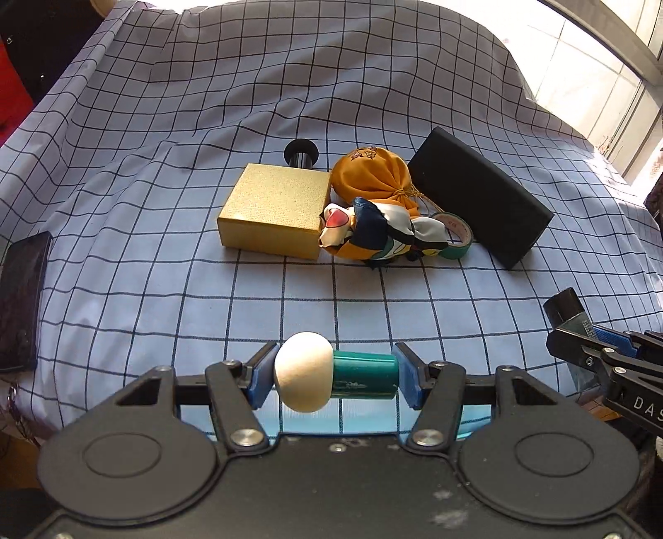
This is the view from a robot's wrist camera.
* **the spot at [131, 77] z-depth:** 0.357 m
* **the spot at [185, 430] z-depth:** 0.057 m
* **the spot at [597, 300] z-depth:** 0.283 m
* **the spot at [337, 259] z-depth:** 0.273 m
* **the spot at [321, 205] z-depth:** 0.261 m
